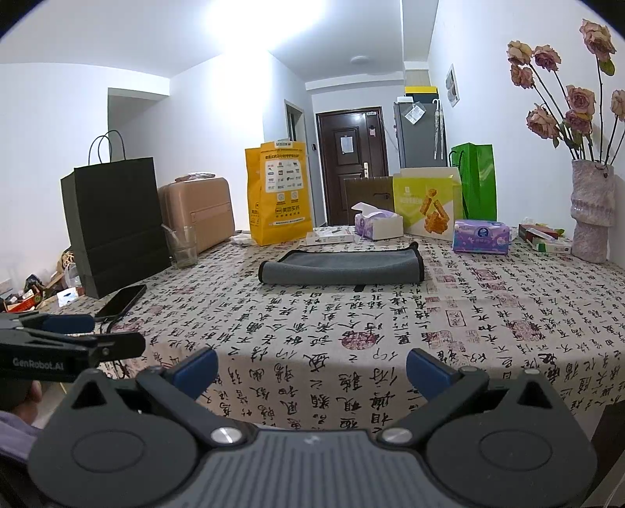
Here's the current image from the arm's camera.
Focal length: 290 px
Report the depth value at point <459, 125>. Tell me briefly. Looks like 209 centimeters.
What's the camera depth reading for point <285, 388>? Answer in a sentence. Its depth is about 32 centimeters.
How far does the camera sit from point <340, 289>? Tell me briefly. Roughly 48 centimeters.
